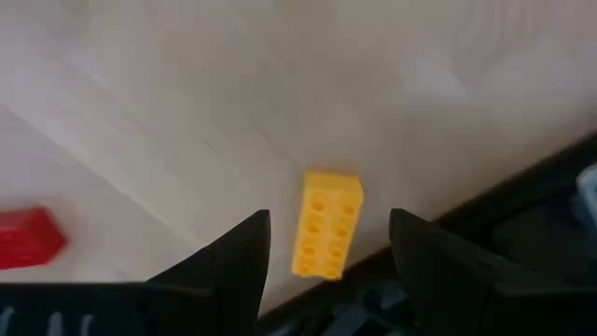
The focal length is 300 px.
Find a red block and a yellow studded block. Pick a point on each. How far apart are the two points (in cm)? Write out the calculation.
Red block: pixel (27, 237), depth: about 18.1 cm
Yellow studded block: pixel (326, 237), depth: about 17.4 cm
Difference in the image plane: about 18.0 cm
Depth difference = 18.1 - 17.4 = 0.7 cm
Straight-line distance = sqrt(difference in the image plane^2 + depth difference^2) = sqrt(18.0^2 + 0.7^2) = 18.0 cm
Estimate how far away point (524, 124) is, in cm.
16.1
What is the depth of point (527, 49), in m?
0.143
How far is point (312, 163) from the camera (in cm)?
17.4
